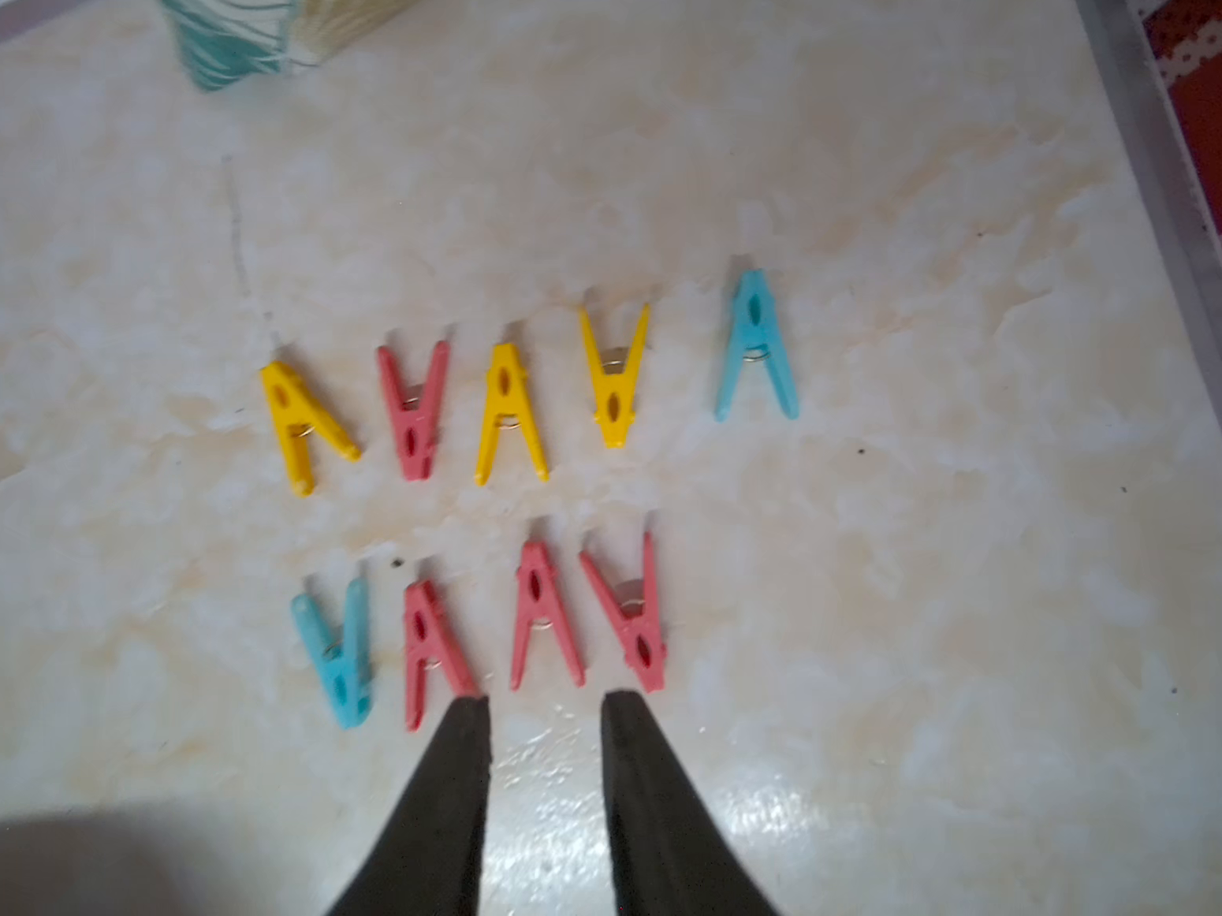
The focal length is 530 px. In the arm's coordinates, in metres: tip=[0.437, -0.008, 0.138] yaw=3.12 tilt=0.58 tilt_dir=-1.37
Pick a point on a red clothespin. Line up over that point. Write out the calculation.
Red clothespin: pixel (542, 608)
Where the gripper would land: (583, 599)
Offset right in the image ≈ -0.016 m
Offset up in the image ≈ -0.002 m
Image right, in the arm's axes = (cos(yaw), sin(yaw)) = (cos(3.12), sin(3.12)) = (-1.000, 0.022)
Image up, in the arm's axes = (-sin(yaw), cos(yaw)) = (-0.022, -1.000)
Move = offset right × image right + offset up × image up = -0.016 × (-1.000, 0.022) + (-0.002) × (-0.022, -1.000) = (0.016, 0.002) m
Target = tip + move = (0.437, -0.008) + (0.016, 0.002) = (0.453, -0.006) m
Length of the move = √(0.016² + 0.002²) = 0.016 m
Lined up before moving (within 0.02 m)? 0.016 < 0.02, so yes
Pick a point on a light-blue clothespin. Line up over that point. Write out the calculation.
Light-blue clothespin: pixel (752, 339)
Where the gripper would land: (583, 599)
Offset right in the image ≈ 0.066 m
Offset up in the image ≈ 0.097 m
Image right, in the arm's axes = (cos(yaw), sin(yaw)) = (cos(3.12), sin(3.12)) = (-1.000, 0.022)
Image up, in the arm's axes = (-sin(yaw), cos(yaw)) = (-0.022, -1.000)
Move = offset right × image right + offset up × image up = 0.066 × (-1.000, 0.022) + 0.097 × (-0.022, -1.000) = (-0.068, -0.096) m
Target = tip + move = (0.437, -0.008) + (-0.068, -0.096) = (0.369, -0.104) m
Length of the move = √((-0.068)² + (-0.096)²) = 0.118 m
Lined up before moving (within 0.02 m)? 0.118 ≥ 0.02, so no
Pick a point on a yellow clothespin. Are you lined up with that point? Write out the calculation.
Yellow clothespin: pixel (300, 415)
Where the gripper would land: (583, 599)
Offset right in the image ≈ -0.123 m
Offset up in the image ≈ 0.071 m
Image right, in the arm's axes = (cos(yaw), sin(yaw)) = (cos(3.12), sin(3.12)) = (-1.000, 0.022)
Image up, in the arm's axes = (-sin(yaw), cos(yaw)) = (-0.022, -1.000)
Move = offset right × image right + offset up × image up = -0.123 × (-1.000, 0.022) + 0.071 × (-0.022, -1.000) = (0.121, -0.074) m
Target = tip + move = (0.437, -0.008) + (0.121, -0.074) = (0.558, -0.082) m
Length of the move = √(0.121² + (-0.074)²) = 0.142 m
Lined up (within 0.02 m)? 0.142 ≥ 0.02, so no
